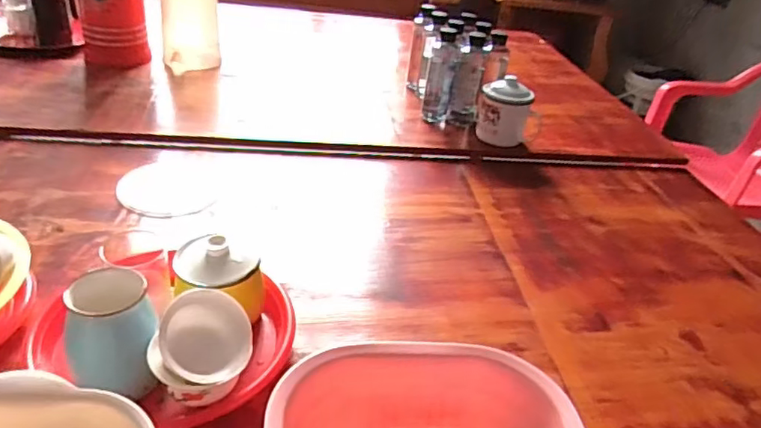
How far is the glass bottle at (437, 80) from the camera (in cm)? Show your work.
Edges: (447, 25), (431, 123)
True size ≈ 19.3 cm
Apparent size = √((447 - 431)² + (123 - 25)²) = 99 px
Focal length ≈ 570 px
Depth = focal length · true size / apparent size = 570 · 19.3 / 99 = 111.1 cm
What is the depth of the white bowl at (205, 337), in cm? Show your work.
Edges: (205, 288), (205, 385)
True size ≈ 8.7 cm
Apparent size = 385 - 288 = 97 px
Depth = focal length · true size / apparent size = 570 · 8.7 / 97 = 51.1 cm
